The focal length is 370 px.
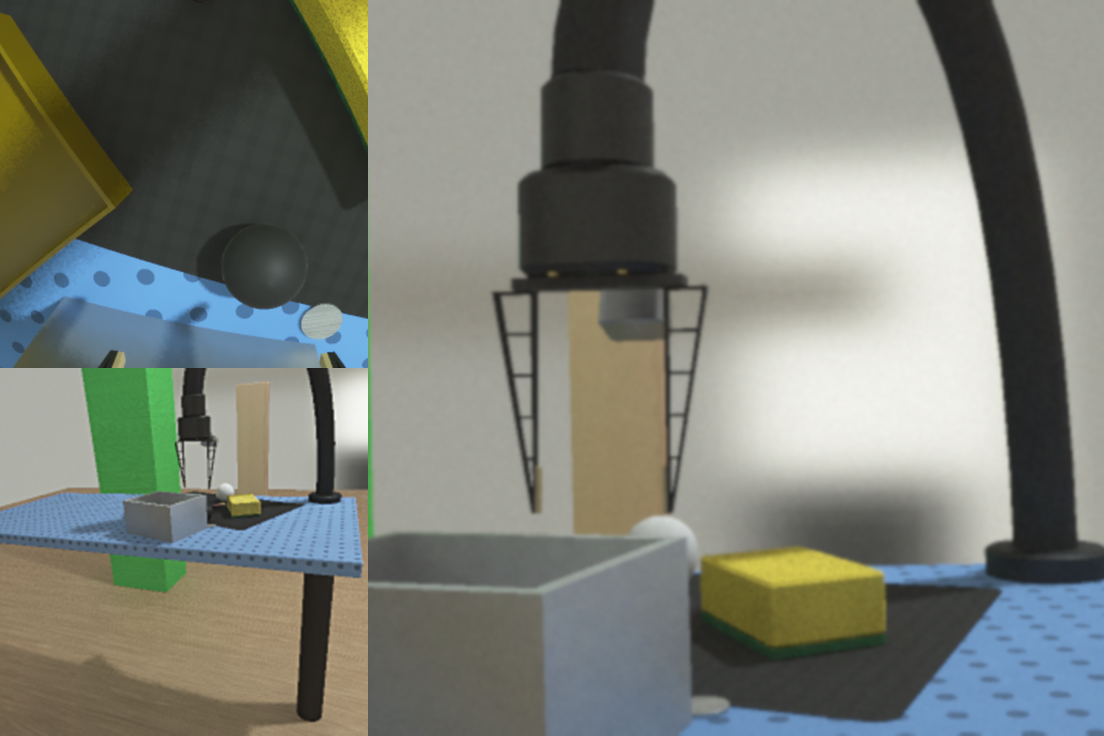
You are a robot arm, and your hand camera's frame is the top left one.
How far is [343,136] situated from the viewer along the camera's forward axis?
167mm

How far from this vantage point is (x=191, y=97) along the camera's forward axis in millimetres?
172

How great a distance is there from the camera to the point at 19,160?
0.610 ft

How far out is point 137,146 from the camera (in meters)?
0.18
